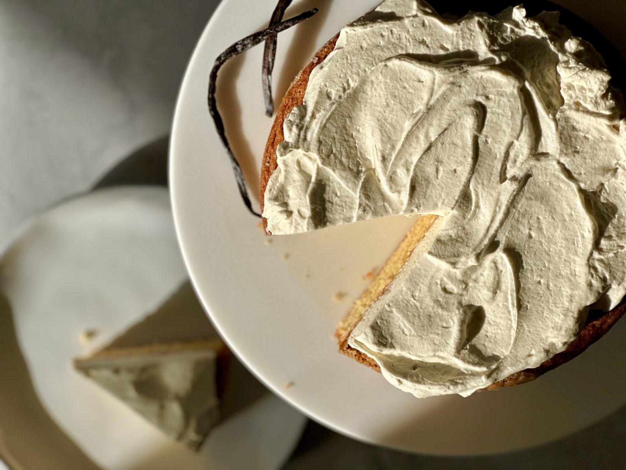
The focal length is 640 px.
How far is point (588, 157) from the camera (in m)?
0.29
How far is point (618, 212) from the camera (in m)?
0.29
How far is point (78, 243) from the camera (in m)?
0.41
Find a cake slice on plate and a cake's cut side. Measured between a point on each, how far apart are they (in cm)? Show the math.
Cake slice on plate: at (166, 369), depth ≈ 41.8 cm
Cake's cut side: at (381, 287), depth ≈ 34.5 cm
Difference across the image ≈ 14.5 cm
Depth difference = 41.8 - 34.5 = 7.3 cm
Distance = √(difference across the image² + depth difference²) = √(14.5² + 7.3²) = 16.2 cm
